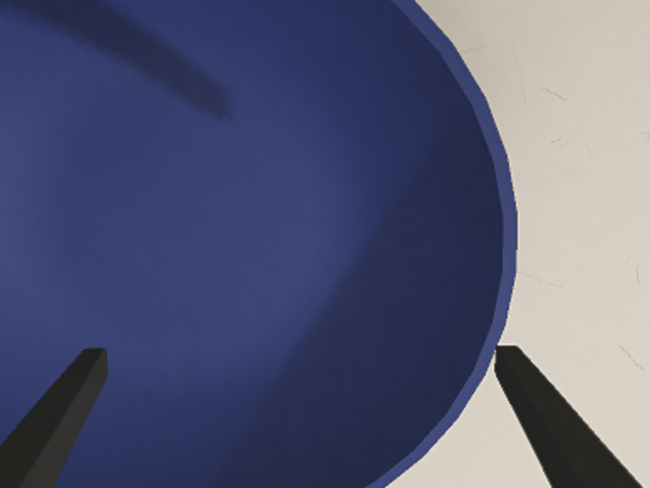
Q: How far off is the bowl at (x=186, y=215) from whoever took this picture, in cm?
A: 18.4 centimetres
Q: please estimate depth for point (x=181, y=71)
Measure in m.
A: 0.172 metres
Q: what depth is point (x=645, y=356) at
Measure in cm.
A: 20.6 centimetres
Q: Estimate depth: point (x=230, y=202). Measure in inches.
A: 7.2 inches
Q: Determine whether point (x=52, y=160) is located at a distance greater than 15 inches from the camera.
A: no
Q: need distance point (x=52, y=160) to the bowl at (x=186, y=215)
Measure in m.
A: 0.034 metres
